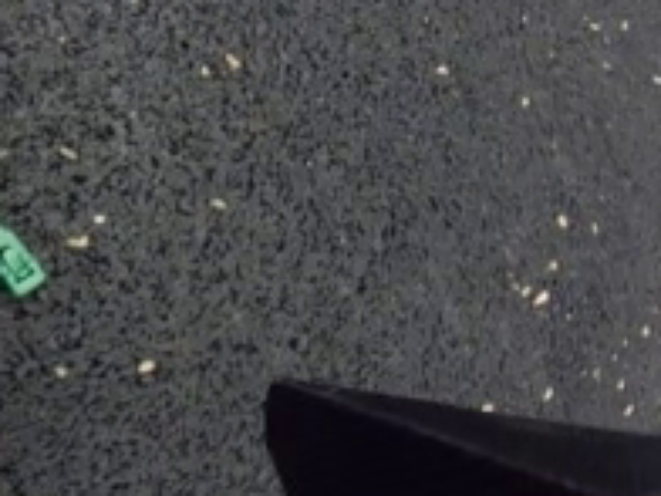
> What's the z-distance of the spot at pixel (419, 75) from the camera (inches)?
It's 9.1 in away.
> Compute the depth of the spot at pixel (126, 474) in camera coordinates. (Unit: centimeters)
Estimated at 17.6 cm.
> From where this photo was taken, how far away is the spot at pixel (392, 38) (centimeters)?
22.6 cm or so.
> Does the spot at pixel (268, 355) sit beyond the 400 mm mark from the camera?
no
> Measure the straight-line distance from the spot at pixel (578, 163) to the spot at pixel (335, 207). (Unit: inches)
Best guess: 4.4 in.
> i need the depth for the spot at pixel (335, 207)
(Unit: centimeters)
Looks like 21.1 cm.
